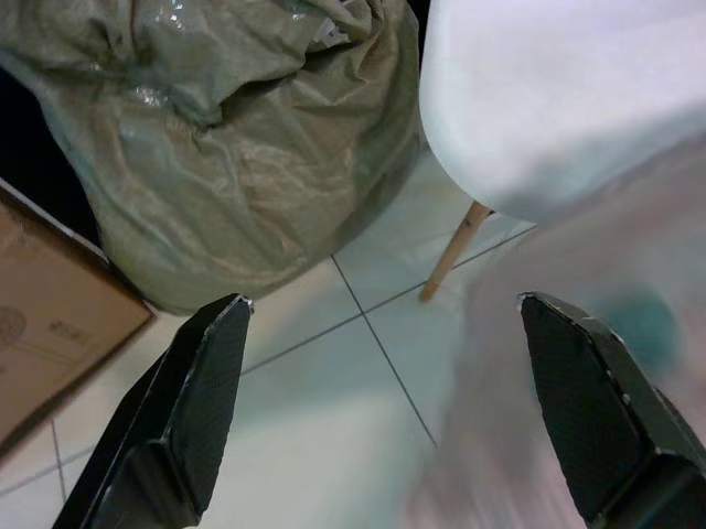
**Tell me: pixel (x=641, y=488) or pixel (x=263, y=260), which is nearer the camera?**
pixel (x=641, y=488)

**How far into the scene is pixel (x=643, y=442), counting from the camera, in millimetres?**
67 millimeters

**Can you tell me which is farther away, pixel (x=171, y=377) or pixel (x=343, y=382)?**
pixel (x=343, y=382)

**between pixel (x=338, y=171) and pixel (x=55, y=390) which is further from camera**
pixel (x=55, y=390)

